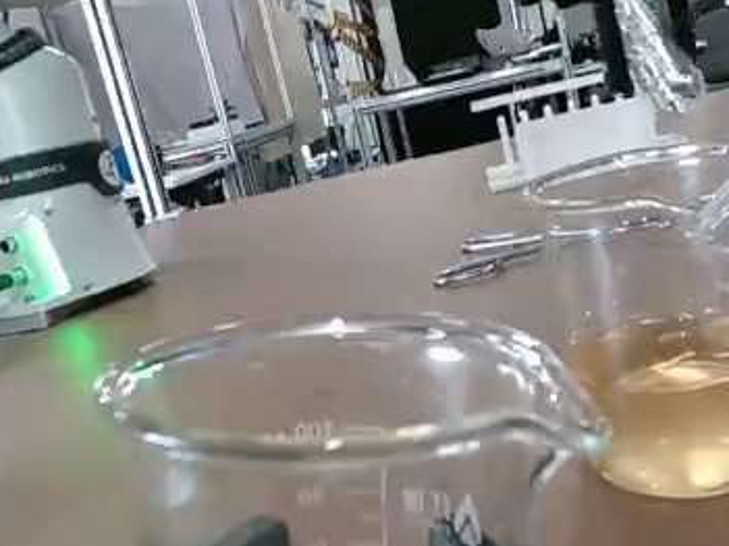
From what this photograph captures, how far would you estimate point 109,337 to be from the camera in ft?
2.098

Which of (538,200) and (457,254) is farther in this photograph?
(457,254)

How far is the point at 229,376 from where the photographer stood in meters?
0.163

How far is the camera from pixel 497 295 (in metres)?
0.501

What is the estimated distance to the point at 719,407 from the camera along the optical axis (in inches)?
9.23

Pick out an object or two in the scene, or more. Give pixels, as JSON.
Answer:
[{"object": "empty glass beaker", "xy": [352, 497]}, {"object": "amber beaker", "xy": [671, 333]}]

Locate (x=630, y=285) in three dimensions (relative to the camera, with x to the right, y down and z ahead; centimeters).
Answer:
(7.8, 0.4, 23.0)

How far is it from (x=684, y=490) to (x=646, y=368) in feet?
0.136

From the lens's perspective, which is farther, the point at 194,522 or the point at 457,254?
the point at 457,254

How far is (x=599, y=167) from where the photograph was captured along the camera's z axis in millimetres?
268

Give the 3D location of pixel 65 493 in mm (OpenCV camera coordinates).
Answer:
(-133, 98, 372)

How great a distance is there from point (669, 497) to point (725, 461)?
0.021 meters

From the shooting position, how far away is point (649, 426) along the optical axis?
0.242 metres

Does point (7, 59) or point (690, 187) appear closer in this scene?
point (690, 187)

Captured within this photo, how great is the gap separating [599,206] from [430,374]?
89 mm

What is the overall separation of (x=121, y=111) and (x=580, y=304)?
4.229 ft

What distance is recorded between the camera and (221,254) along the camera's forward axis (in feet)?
2.915

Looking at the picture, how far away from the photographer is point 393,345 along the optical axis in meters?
0.175
